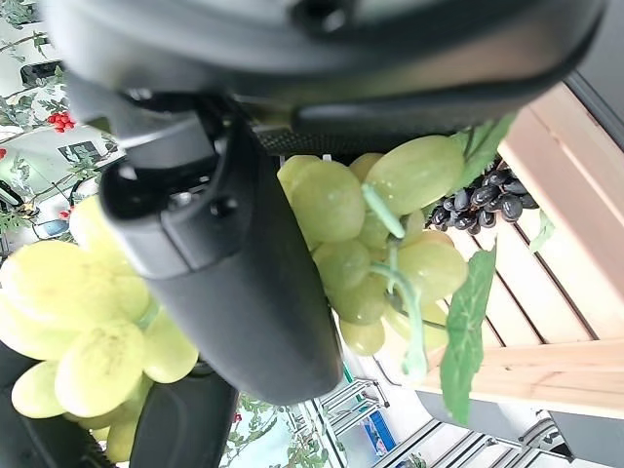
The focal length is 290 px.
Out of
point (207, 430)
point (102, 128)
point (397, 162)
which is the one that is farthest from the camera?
point (207, 430)

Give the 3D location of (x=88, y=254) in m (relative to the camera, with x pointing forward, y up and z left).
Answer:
(0.100, -0.004, 0.075)

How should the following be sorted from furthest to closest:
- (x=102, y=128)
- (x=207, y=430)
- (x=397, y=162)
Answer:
(x=207, y=430) > (x=397, y=162) > (x=102, y=128)

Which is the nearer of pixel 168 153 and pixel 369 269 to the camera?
pixel 168 153

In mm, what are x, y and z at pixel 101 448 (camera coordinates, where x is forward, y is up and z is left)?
(143, -102, 102)

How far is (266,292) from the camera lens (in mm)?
74

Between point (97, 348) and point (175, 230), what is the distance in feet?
0.208

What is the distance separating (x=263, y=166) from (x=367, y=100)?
2.6 cm

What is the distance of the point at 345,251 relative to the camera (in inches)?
3.60

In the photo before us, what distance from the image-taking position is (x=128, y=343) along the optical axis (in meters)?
0.098

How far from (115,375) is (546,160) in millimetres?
335

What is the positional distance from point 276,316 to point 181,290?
0.080 ft

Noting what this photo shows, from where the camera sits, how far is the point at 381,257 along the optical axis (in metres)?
0.096

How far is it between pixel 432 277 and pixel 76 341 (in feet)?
0.382

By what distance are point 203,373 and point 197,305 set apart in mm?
93

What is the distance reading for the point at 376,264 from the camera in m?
0.096

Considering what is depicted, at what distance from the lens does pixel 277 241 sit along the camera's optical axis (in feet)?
0.236

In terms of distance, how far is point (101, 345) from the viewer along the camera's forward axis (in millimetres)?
95

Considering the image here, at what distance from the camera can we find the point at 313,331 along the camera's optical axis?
85mm

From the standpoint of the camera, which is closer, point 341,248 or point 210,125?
point 210,125

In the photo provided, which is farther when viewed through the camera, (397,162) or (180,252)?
(397,162)

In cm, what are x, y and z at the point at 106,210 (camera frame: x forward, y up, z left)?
(6.2, 0.7, 4.2)

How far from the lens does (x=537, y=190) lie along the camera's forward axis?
0.809ft
